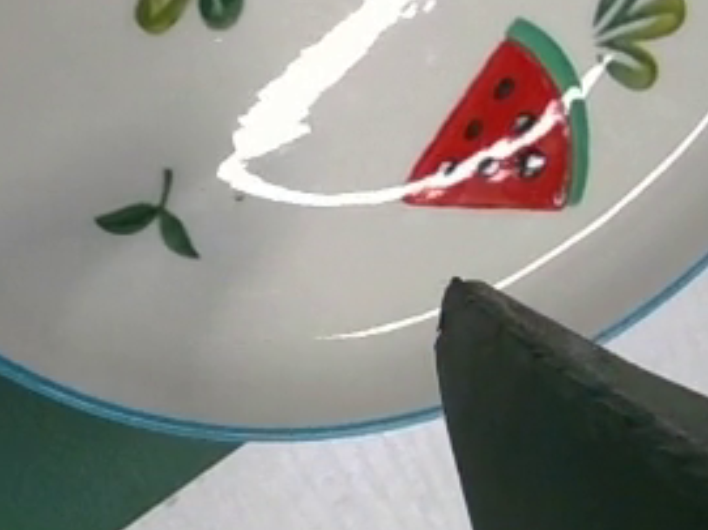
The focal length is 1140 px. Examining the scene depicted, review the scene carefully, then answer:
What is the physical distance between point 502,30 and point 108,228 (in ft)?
0.24

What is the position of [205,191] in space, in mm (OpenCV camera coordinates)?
(-24, -12, 181)

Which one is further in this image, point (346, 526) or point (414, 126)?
point (346, 526)

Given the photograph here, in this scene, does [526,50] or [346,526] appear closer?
[526,50]

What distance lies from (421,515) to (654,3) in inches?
4.41

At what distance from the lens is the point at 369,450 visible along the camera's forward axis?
0.23m

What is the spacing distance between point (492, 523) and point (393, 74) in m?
0.08

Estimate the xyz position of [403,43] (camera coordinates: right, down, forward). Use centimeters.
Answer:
(0.8, -3.6, 18.8)

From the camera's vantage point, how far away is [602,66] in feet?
0.68

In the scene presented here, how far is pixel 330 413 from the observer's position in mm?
195

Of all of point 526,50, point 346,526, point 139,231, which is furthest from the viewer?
point 346,526

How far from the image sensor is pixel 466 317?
0.475 feet

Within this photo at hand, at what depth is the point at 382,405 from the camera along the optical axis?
0.654ft

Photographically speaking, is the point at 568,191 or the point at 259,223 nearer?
the point at 259,223

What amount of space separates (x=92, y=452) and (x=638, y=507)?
127mm

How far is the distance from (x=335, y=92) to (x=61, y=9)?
4.8 cm

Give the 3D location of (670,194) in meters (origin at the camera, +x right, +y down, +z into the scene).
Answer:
(0.056, -0.014, 0.223)

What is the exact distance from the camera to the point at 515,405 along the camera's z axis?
127mm

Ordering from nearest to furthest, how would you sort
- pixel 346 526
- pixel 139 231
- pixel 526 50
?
pixel 139 231 < pixel 526 50 < pixel 346 526

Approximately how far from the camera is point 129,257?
17.8 centimetres

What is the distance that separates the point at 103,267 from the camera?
0.18 meters

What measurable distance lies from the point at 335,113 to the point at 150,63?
3.3cm

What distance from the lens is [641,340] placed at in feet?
0.84
